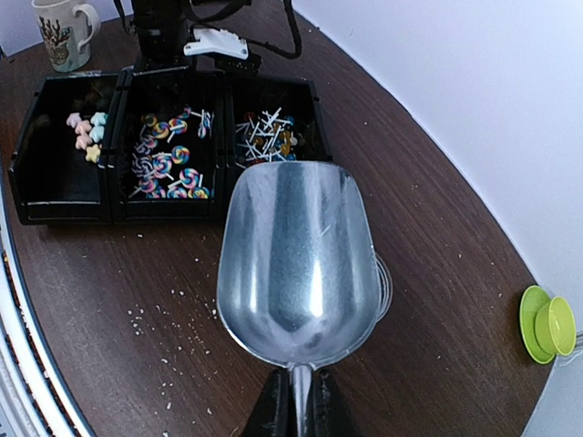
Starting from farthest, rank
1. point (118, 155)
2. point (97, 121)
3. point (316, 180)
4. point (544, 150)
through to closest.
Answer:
point (544, 150), point (97, 121), point (118, 155), point (316, 180)

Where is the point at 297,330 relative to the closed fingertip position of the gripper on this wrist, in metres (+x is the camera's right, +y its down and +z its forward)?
(-0.001, -0.014, 0.012)

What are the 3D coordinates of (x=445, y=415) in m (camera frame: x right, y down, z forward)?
(0.200, 0.267, 0.321)

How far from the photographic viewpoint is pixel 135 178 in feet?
1.065

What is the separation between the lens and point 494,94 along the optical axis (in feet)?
1.480

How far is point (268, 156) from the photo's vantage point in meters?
0.386

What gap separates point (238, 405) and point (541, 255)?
23.76 inches

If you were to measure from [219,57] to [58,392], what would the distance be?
1.318 feet

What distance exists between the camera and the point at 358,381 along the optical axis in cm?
31.8

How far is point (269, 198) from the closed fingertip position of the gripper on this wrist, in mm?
78

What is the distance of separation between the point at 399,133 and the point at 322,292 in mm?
508

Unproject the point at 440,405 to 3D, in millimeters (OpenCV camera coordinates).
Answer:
(191, 251, 327)

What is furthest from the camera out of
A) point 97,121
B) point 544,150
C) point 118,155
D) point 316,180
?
point 544,150

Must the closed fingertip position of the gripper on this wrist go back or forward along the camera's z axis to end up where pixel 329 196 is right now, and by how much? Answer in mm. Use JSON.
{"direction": "forward", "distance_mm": 45}

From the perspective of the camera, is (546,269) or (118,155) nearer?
(118,155)

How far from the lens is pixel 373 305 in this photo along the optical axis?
0.105 metres

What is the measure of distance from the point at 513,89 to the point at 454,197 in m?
0.230

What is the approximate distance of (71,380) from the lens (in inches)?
8.92

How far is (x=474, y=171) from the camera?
1.794 feet

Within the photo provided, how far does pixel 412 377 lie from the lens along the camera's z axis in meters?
0.336

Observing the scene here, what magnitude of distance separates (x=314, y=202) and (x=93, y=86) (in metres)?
0.358

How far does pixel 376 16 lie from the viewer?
1.829 feet

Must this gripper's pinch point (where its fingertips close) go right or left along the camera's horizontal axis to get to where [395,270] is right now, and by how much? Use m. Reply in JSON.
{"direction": "right", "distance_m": 0.134}

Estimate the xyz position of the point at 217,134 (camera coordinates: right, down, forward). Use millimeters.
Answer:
(-84, -88, 315)

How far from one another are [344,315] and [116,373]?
0.896 ft

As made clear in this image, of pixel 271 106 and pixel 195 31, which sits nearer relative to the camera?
pixel 195 31
